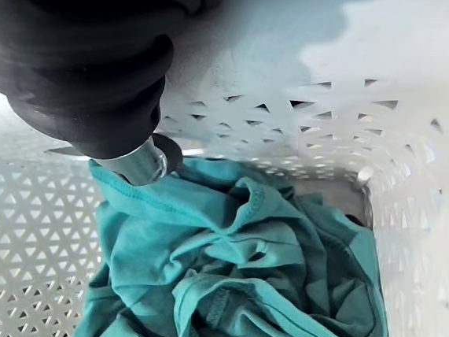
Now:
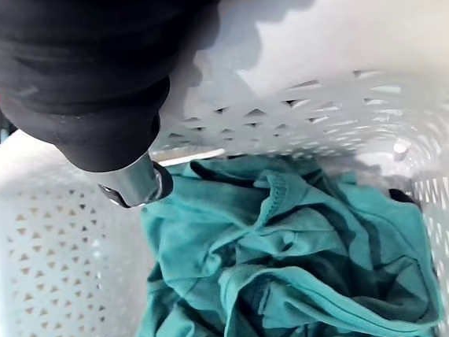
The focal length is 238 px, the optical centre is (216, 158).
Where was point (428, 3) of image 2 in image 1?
out of view
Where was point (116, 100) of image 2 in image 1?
on the gripper
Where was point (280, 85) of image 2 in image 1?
moved
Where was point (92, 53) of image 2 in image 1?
on the gripper
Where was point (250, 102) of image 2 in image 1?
moved
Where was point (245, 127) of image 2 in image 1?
moved
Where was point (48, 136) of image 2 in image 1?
on the gripper
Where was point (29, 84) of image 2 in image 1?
on the gripper
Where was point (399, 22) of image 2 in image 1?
out of view
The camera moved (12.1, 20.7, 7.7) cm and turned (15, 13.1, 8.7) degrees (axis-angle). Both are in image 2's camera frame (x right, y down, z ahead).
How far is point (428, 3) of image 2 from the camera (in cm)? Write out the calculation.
Same point in image 1: out of view, so can't triangulate
Depth: about 4.3 cm
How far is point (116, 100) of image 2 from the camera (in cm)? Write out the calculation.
Same point in image 1: it moves with the camera, so can't triangulate
Depth: about 5.4 cm
